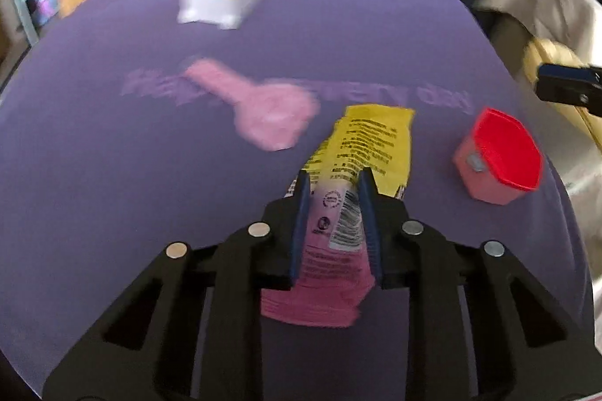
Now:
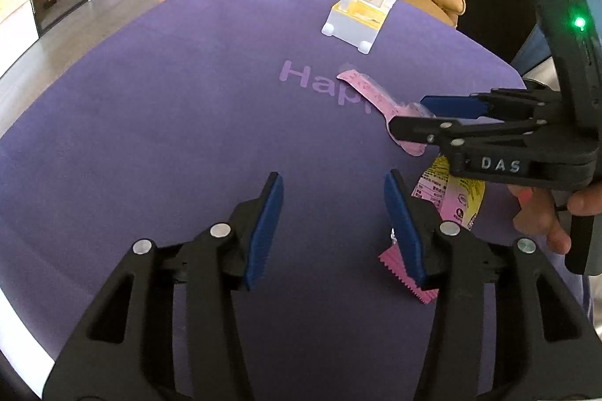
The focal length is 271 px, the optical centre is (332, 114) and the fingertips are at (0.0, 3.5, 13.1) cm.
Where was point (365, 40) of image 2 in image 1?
[226, 14]
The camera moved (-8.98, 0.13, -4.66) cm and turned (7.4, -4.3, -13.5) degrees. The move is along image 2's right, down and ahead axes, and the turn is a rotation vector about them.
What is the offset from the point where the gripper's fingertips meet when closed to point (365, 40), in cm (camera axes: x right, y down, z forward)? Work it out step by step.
Same point in image 1: (226, 14)
Lens distortion: too large to triangulate
Depth ≈ 27.4 cm
Right of the camera ≈ 3.4 cm
Down from the camera ≈ -7.7 cm
From the fingertips = (right, down, depth) − fingertips = (3.4, -7.7, 27.4) − (0.0, 3.5, 13.1) = (3.4, -11.2, 14.3) cm
If I closed now, would that point be between the fingertips? no
